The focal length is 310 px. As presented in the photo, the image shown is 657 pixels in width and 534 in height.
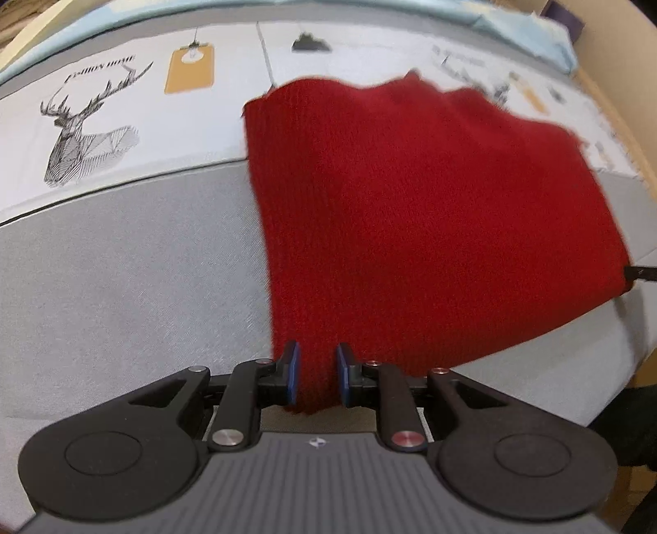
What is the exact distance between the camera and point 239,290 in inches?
8.54

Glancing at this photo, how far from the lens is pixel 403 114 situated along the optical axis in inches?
9.96

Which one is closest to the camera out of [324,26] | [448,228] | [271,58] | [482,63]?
[448,228]

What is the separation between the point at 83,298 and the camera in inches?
7.52

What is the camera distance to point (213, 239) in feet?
0.742

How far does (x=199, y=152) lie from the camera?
0.251 meters

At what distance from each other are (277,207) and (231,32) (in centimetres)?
35.4

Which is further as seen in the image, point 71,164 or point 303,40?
point 303,40

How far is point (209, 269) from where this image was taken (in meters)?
0.218

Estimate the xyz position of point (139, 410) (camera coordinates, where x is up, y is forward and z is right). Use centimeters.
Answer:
(-3.5, 6.3, -4.6)

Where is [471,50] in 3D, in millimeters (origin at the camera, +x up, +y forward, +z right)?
(456, 439, 308)

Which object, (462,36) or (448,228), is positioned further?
(462,36)

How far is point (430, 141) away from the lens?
244 mm

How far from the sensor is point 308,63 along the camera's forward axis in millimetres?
323

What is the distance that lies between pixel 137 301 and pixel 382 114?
257mm

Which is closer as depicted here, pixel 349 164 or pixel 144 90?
pixel 349 164

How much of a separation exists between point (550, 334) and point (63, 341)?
17.82 inches

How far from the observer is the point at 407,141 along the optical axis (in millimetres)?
236

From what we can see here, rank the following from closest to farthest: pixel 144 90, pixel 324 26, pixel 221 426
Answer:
pixel 221 426
pixel 144 90
pixel 324 26

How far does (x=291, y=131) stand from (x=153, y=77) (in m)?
0.237

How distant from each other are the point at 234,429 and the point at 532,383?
28.5 centimetres

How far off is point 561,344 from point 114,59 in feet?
2.255

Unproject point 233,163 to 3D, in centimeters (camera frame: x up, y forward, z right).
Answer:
(9.9, 25.2, -7.7)
